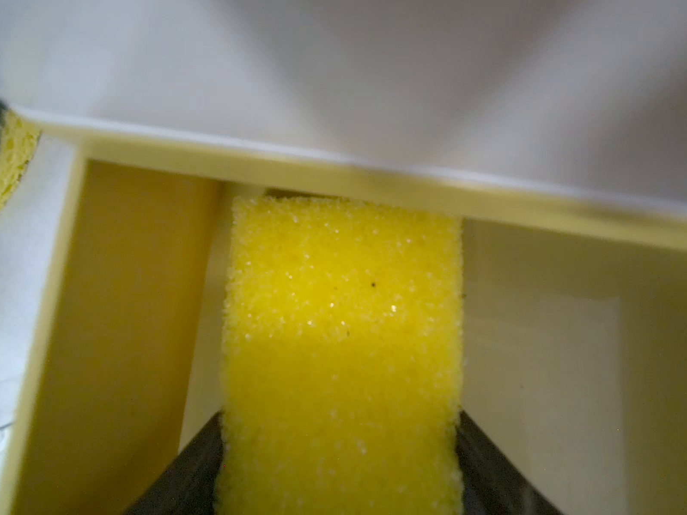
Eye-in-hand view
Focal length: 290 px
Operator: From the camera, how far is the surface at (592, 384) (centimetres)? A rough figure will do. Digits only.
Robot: 10
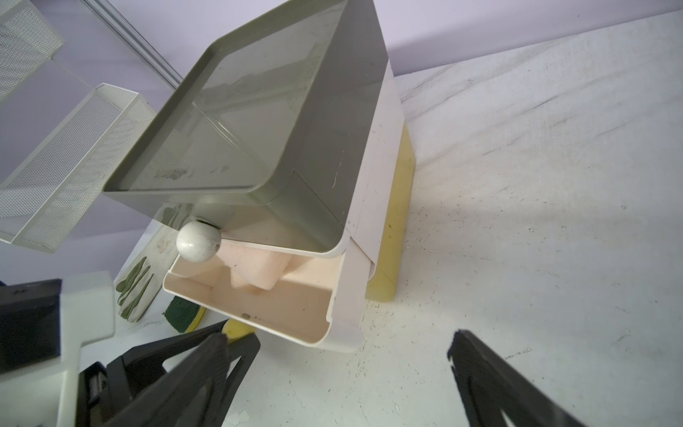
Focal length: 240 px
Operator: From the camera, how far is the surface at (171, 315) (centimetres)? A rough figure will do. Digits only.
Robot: 38
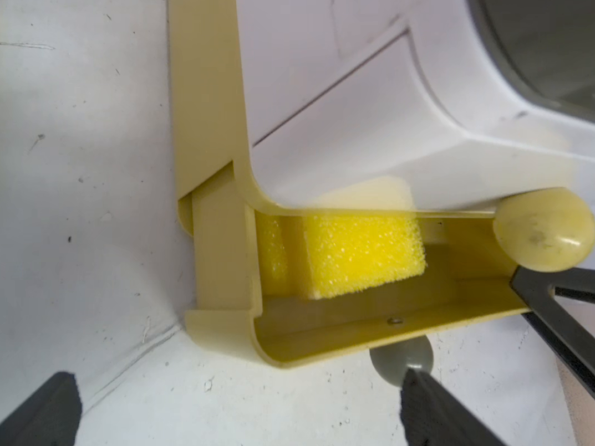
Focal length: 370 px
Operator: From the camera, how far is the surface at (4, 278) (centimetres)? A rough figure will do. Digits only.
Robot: 13
